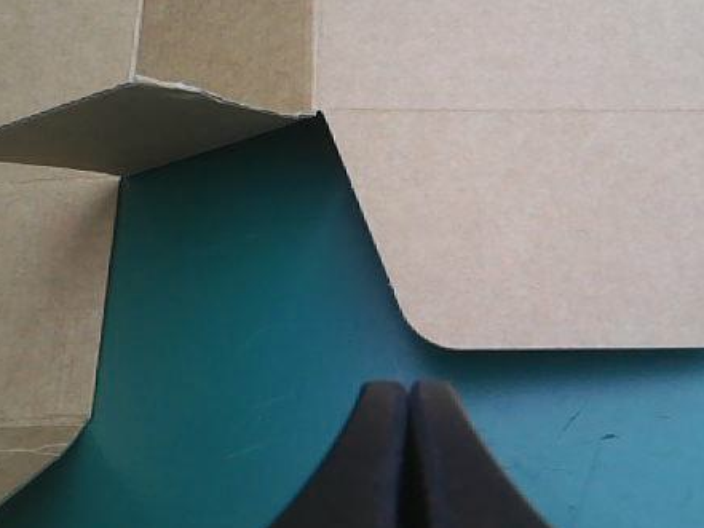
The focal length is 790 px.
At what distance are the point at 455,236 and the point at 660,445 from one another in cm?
10.5

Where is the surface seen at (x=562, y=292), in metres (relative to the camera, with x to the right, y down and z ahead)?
(0.079, 0.011, 0.292)

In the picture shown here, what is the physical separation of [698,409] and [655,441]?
0.063ft

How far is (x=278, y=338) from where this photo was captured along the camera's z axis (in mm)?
301

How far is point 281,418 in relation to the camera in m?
0.29

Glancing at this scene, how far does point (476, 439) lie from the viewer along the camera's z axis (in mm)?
100

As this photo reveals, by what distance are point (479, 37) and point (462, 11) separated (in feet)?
0.05

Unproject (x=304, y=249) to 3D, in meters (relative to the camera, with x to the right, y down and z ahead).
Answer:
(-0.019, -0.006, 0.312)

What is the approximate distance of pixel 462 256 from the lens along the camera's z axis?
0.30m

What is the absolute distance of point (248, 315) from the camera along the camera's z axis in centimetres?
30.6

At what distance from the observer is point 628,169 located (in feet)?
1.00

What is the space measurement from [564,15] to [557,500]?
201 mm

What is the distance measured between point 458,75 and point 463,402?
14.0 cm

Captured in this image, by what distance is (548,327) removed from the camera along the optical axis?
28.8 centimetres

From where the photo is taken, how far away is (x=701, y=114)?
1.011 feet

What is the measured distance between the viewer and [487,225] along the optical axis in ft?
1.01

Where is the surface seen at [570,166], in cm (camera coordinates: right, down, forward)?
(8.8, -3.9, 31.0)

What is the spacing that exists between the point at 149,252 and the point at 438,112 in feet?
0.43
